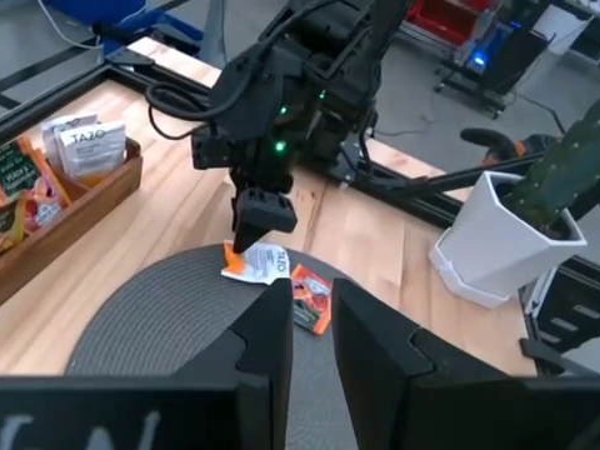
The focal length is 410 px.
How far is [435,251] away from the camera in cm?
59.8

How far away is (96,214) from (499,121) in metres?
3.803

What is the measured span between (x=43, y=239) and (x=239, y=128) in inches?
8.17

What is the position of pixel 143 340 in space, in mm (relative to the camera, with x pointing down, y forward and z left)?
(107, 366, 146)

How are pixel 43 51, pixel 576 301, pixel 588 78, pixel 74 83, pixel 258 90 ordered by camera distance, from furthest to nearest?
pixel 588 78
pixel 43 51
pixel 576 301
pixel 74 83
pixel 258 90

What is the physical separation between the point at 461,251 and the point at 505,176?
0.117m

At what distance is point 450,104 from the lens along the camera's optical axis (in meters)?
3.579

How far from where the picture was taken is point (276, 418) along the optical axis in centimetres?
6.4

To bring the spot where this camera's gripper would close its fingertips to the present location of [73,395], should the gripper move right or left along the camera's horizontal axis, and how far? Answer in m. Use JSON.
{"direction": "left", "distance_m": 0.023}

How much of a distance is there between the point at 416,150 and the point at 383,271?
235.3 cm

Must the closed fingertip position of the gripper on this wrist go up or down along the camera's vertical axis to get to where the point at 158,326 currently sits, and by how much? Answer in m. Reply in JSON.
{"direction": "down", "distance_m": 0.078}

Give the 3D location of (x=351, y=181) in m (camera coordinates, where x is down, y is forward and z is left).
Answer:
(-0.068, 0.644, -0.081)

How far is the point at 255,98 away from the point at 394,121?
2.751 m

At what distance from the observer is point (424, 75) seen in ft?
12.669

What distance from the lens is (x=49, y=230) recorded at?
36.1cm

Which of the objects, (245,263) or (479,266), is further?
(479,266)

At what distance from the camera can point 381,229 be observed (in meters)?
0.618

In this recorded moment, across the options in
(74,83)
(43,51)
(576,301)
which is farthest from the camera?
(43,51)

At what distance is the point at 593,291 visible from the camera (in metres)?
0.679

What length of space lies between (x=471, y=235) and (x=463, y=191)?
23.4cm

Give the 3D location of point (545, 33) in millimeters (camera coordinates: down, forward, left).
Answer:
(-1579, 3429, -2016)

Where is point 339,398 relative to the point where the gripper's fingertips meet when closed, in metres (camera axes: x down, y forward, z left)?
(0.152, 0.292, -0.035)

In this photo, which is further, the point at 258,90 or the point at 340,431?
the point at 340,431

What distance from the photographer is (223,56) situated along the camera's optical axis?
2.139 m

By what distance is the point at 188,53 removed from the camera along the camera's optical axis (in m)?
2.207

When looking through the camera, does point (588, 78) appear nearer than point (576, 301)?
No

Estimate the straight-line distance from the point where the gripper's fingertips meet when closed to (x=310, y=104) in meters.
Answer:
0.309
